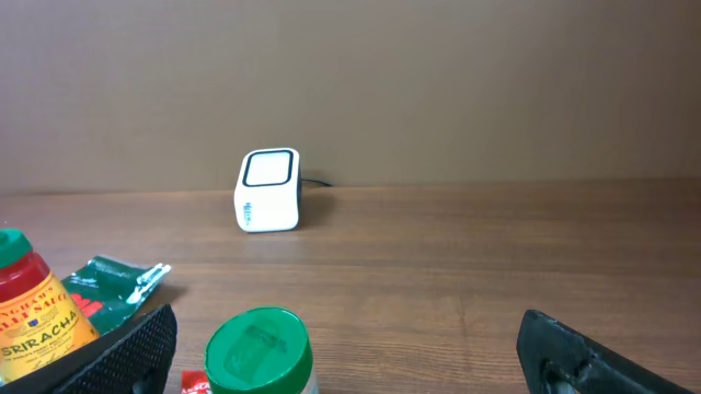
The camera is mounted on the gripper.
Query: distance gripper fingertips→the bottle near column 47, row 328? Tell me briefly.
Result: 10.1 inches.
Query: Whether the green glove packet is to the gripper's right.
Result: Nope
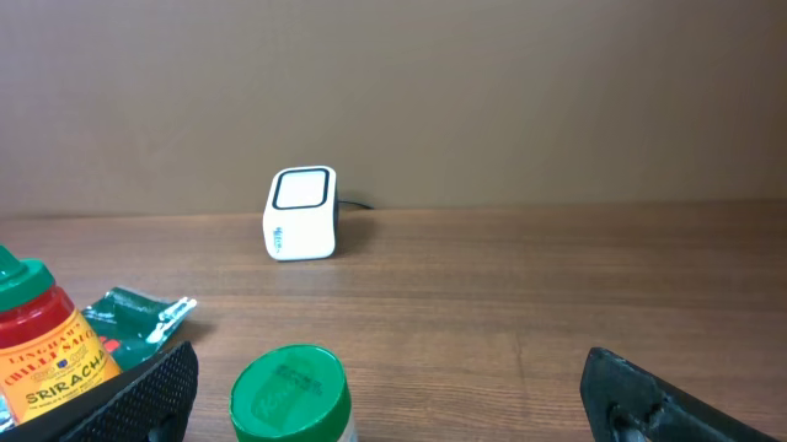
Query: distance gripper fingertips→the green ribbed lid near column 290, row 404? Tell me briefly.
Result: 5.7 inches.
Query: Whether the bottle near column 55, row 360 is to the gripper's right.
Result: Nope
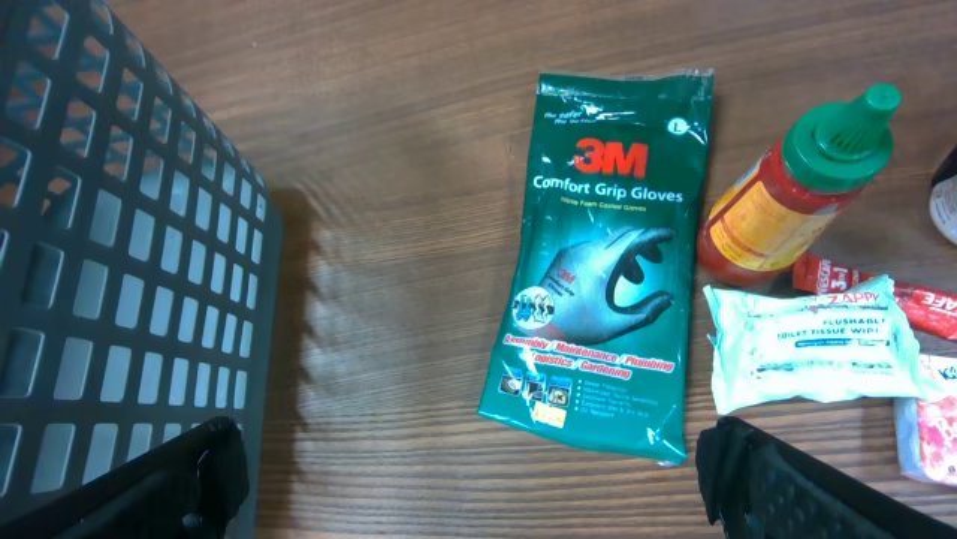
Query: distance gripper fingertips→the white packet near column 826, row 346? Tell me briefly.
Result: 11.6 inches.
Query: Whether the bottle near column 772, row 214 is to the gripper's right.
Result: Yep
